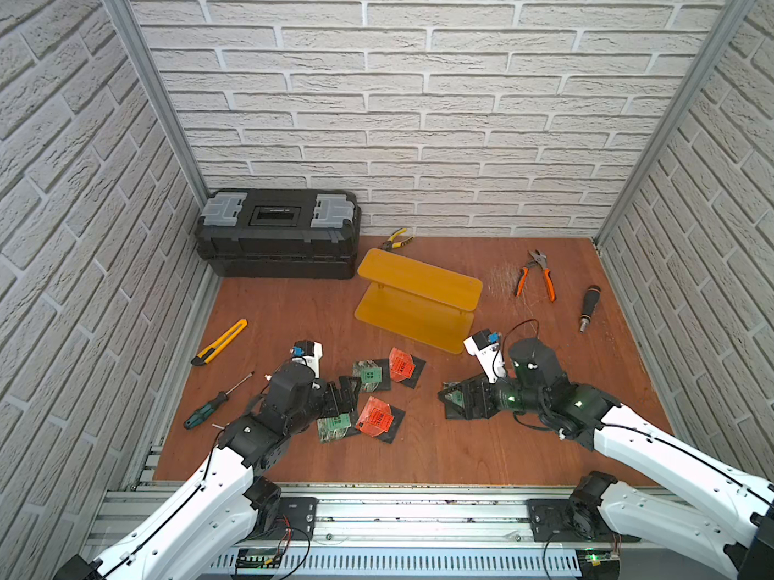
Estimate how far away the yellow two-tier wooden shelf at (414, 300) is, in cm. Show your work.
Edge pixels: (404, 335), (425, 264)
Real size ~ 19.3 cm
Apparent size = sqrt((425 - 404)**2 + (335 - 264)**2) = 74 px
Focal length ~ 400 px
Depth = focal length * real size / apparent size = 400 * 19.3 / 74 = 104.3 cm
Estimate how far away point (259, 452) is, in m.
0.565
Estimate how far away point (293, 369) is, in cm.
64.5
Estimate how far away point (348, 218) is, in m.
1.030
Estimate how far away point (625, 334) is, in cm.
102.5
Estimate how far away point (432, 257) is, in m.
1.190
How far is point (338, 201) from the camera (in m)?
1.070
